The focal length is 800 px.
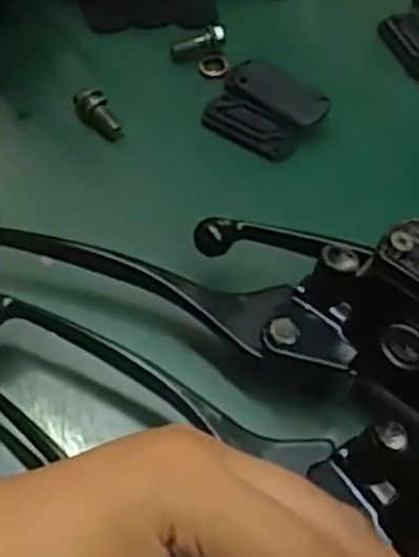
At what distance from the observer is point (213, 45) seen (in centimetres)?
41.6

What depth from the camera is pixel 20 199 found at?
38.1 cm

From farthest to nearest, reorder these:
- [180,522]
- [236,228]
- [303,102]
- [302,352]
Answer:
[303,102] → [236,228] → [302,352] → [180,522]

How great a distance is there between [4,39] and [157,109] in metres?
0.098

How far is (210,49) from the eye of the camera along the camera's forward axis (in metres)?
0.416

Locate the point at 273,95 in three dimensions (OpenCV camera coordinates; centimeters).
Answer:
(3.1, -9.1, 39.0)

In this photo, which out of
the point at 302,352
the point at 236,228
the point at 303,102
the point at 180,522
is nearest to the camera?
the point at 180,522

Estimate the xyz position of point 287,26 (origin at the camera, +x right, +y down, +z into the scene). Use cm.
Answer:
(4.5, -14.7, 45.8)

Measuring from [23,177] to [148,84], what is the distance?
0.084 m

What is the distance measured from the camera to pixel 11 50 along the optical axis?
0.423 metres

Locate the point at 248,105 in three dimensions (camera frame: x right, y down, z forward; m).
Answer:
(0.019, -0.086, 0.391)

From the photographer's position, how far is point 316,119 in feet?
1.254

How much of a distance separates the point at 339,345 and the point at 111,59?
0.717 feet

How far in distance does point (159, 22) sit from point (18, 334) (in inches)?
8.24

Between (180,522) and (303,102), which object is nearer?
(180,522)

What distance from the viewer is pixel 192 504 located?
192 mm

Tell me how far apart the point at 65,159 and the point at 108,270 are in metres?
0.095

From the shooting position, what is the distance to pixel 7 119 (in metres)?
0.398

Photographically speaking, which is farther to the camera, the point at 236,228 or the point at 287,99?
the point at 287,99

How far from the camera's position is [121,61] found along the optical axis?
1.386 ft

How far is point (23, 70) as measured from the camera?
1.376 ft

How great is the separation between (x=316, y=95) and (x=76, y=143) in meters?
0.121
